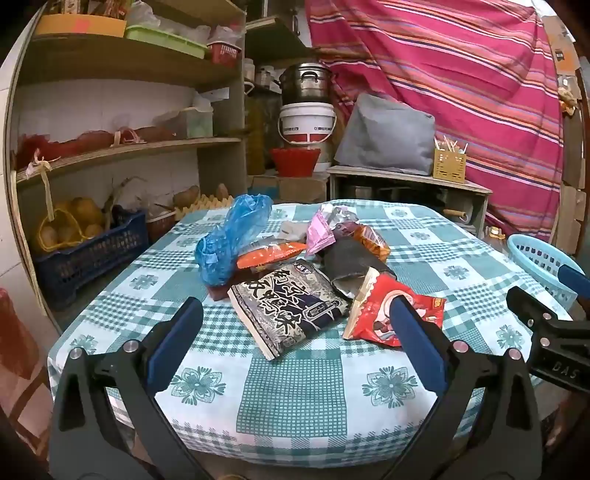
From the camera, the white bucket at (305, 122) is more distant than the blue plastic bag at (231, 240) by 80 centimetres.
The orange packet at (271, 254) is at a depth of 27 centimetres.
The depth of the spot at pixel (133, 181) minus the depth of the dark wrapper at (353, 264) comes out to 39 centimetres.
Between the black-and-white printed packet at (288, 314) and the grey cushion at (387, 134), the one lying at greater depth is the grey cushion.
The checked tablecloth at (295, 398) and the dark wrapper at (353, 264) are 15 centimetres apart.
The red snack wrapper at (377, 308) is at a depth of 22 centimetres.
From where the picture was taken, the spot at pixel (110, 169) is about 55 centimetres away.
